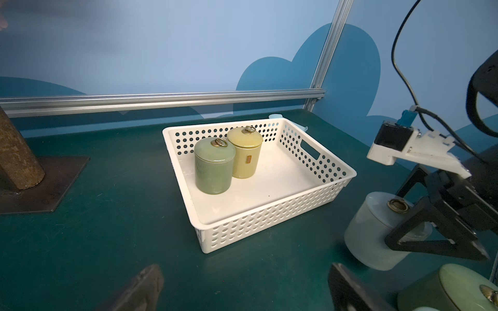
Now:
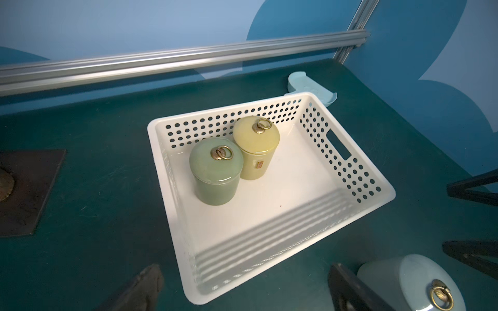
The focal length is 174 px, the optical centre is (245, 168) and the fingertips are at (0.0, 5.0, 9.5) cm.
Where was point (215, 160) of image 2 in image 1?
[214, 146]
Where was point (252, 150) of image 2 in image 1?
[242, 145]
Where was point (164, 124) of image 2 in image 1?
[174, 131]
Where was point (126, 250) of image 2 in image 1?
[134, 224]
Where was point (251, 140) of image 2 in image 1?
[241, 139]
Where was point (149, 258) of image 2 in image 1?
[153, 232]
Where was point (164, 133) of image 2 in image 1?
[173, 139]
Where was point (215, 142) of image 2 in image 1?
[214, 138]
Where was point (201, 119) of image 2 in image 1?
[202, 130]
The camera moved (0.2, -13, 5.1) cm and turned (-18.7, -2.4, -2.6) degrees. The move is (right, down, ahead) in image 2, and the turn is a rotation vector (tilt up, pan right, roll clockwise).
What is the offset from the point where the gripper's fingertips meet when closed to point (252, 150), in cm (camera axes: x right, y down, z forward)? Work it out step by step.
Match in image 1: (242, 145)
Lens distortion: small
Without the rotation = (242, 145) rotated by (18.7, 2.4, 2.6) degrees = (252, 82)
Disparity in y = 82 - 150 = -68 px
Pixels from centre = 82 - 168 = -86 px
Depth = (focal length × move down - pixels from centre × move ahead) / disparity = (174 × (-13) - (-86) × 5.1) / (-68) = (-2262 - (-438.6)) / (-68) = -1823.4 / (-68) = 26.8 cm
Right of the camera ≈ 1.0 cm
Down from the camera ≈ -2.5 cm
Offset = (right, down, depth) - fingertips = (1.0, -2.5, 26.8) - (0.0, 5.0, 9.5) = (1.0, -7.5, 17.3) cm
Would the fingertips close on that exact spot? no
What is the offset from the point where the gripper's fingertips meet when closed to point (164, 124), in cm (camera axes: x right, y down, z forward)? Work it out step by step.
Match in image 1: (174, 131)
Lens distortion: small
Without the rotation = (174, 131) rotated by (18.7, 2.4, 2.6) degrees = (177, 62)
Disparity in y = 62 - 124 = -62 px
Pixels from centre = 62 - 168 = -106 px
Depth = (focal length × move down - pixels from centre × move ahead) / disparity = (174 × (-13) - (-106) × 5.1) / (-62) = (-2262 - (-540.6)) / (-62) = -1721.4 / (-62) = 27.8 cm
Right of the camera ≈ -13.0 cm
Down from the camera ≈ -6.6 cm
Offset = (right, down, depth) - fingertips = (-13.0, -6.6, 27.8) - (0.0, 5.0, 9.5) = (-13.0, -11.6, 18.3) cm
Would the fingertips close on that exact spot? no
